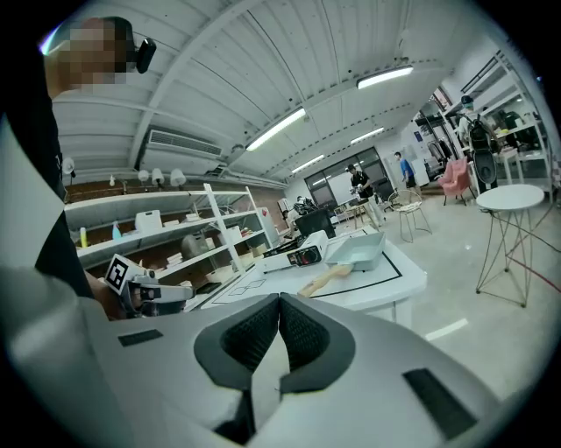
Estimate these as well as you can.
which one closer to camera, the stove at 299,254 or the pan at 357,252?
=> The pan
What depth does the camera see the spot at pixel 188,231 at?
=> 1.65 m
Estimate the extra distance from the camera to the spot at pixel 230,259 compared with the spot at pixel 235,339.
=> 2.36 m
